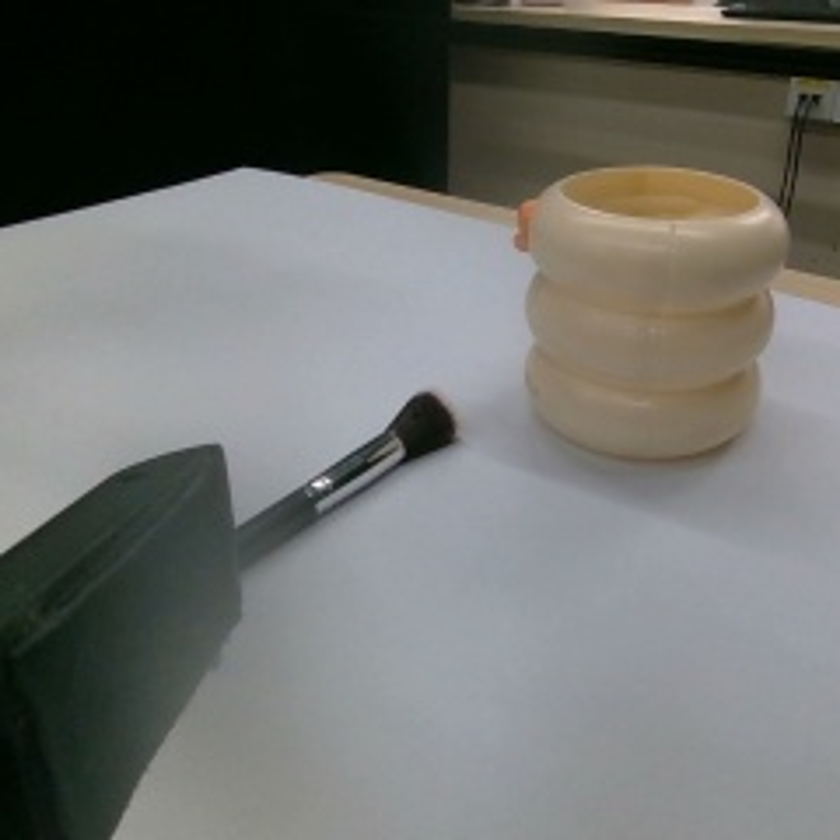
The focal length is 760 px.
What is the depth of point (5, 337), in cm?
40.1
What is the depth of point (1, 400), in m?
0.346
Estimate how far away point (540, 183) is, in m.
1.761
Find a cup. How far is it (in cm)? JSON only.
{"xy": [652, 313], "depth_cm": 27.6}
